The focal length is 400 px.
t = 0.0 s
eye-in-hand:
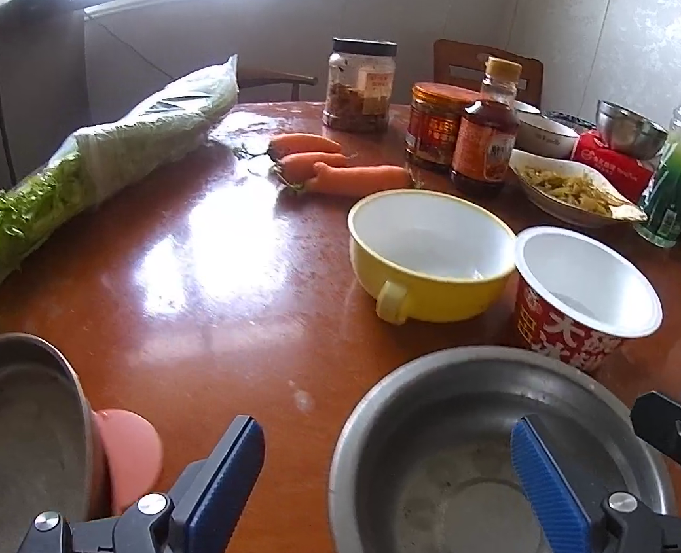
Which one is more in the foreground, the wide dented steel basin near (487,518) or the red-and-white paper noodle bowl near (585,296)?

The wide dented steel basin

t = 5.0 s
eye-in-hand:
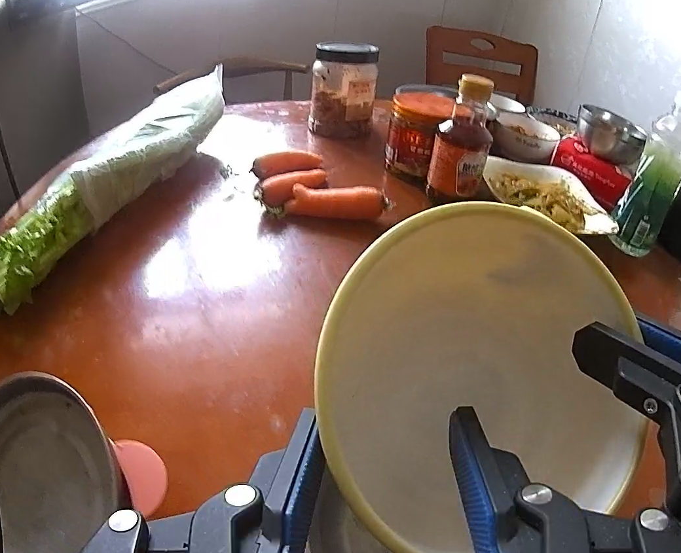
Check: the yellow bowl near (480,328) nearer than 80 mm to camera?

No

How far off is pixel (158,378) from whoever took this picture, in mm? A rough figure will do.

About 261 mm

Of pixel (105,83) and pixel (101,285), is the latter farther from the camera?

No

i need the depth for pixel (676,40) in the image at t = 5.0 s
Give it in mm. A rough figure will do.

About 612 mm

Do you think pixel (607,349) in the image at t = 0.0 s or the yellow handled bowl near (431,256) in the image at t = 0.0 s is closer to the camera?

Pixel (607,349) in the image at t = 0.0 s

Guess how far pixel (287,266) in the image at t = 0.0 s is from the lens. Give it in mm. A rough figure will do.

About 291 mm

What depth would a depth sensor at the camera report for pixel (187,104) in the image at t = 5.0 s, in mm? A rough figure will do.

About 479 mm

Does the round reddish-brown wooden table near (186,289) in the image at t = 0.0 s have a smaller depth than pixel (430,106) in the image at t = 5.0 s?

Yes

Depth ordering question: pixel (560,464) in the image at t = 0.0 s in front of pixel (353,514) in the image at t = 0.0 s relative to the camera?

Yes

